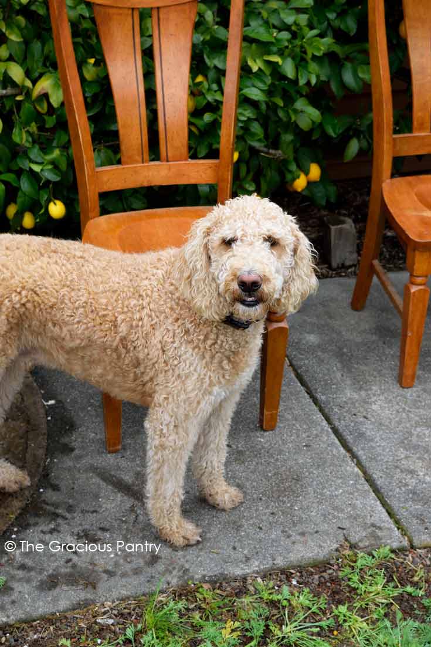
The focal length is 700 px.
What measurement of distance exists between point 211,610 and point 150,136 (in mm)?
2389

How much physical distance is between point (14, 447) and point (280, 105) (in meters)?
2.15

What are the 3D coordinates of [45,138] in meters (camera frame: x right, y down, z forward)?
(-0.84, -0.92, 3.48)

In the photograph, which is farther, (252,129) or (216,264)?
(252,129)

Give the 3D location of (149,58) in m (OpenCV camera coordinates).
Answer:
(-0.32, -1.28, 3.40)

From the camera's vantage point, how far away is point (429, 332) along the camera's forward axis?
3.72 meters

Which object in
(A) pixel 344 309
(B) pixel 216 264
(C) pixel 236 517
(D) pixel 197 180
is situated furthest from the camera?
(A) pixel 344 309

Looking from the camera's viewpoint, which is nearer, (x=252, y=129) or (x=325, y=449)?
(x=325, y=449)

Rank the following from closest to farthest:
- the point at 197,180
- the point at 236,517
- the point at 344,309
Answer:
the point at 236,517 → the point at 197,180 → the point at 344,309

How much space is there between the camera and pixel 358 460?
9.35 ft

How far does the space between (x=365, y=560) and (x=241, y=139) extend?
7.19 ft

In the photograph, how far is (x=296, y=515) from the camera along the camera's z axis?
259 cm

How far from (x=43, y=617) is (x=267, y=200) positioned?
1.48m

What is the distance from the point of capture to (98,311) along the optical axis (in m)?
2.24

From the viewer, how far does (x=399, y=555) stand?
8.01 ft

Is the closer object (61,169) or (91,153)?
(91,153)

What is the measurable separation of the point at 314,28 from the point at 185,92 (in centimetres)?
120

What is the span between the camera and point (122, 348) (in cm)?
228

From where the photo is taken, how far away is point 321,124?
400 cm

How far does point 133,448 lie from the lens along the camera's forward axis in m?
2.94

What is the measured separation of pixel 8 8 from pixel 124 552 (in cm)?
245

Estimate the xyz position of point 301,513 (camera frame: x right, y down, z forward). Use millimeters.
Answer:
(320, 705, 2604)

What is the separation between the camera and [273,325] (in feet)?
9.17
